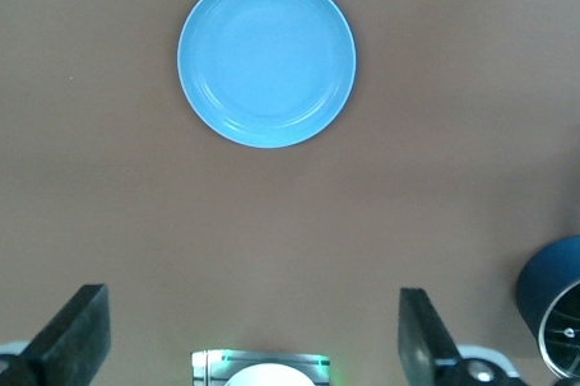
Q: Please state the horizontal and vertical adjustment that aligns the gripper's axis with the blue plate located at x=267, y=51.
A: left: 1.3 cm / up: 9.1 cm
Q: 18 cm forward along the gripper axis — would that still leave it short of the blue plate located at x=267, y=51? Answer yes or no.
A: yes
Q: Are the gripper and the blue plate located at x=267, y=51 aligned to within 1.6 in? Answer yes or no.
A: no
